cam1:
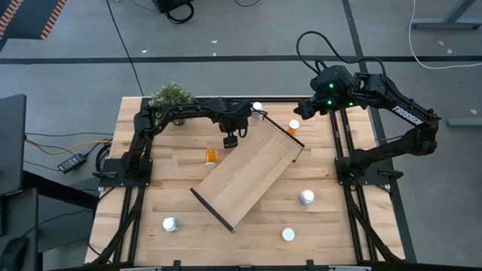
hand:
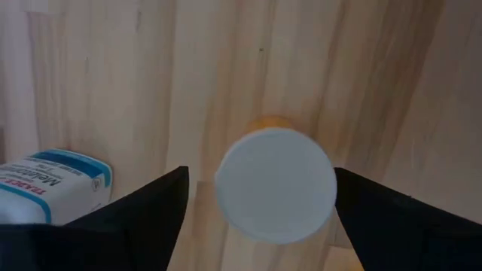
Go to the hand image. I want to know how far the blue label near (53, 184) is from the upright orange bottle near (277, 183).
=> 4.7 inches
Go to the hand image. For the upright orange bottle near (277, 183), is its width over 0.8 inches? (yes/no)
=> yes
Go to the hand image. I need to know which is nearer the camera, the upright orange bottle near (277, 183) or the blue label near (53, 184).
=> the upright orange bottle
